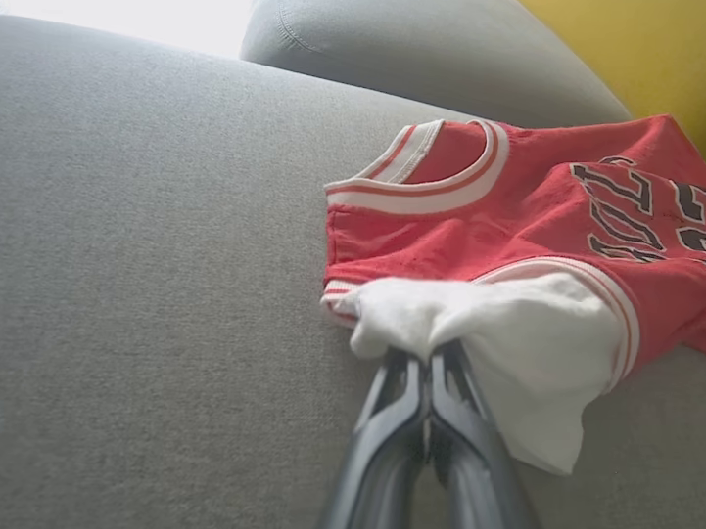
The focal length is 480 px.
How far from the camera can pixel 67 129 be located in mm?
246

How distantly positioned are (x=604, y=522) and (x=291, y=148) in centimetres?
23.4

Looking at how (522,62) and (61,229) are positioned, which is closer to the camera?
(61,229)

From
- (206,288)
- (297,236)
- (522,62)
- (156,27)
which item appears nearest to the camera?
(206,288)

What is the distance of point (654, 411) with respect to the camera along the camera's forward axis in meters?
0.20

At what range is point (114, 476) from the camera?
0.464ft

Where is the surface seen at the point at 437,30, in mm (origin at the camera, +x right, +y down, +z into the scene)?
(112, -315, 633)

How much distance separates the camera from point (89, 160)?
0.23 m

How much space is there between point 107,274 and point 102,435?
0.207 ft

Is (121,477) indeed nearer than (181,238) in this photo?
Yes

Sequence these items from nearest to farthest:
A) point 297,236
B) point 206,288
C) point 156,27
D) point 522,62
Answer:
point 206,288
point 297,236
point 522,62
point 156,27

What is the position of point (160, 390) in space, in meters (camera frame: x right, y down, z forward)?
(-0.061, 0.040, 0.160)

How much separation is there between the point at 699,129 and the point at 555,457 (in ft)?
2.27

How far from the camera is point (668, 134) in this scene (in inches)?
11.67

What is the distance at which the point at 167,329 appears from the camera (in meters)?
0.18

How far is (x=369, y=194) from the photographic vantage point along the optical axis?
229mm

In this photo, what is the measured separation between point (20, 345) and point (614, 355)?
0.620 feet

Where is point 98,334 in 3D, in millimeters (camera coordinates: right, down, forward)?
(-84, 23, 170)

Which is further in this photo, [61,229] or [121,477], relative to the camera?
[61,229]

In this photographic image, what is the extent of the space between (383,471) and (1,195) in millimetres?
206

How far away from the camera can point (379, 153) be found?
0.982ft

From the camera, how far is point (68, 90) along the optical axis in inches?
10.68

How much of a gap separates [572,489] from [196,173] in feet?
0.70
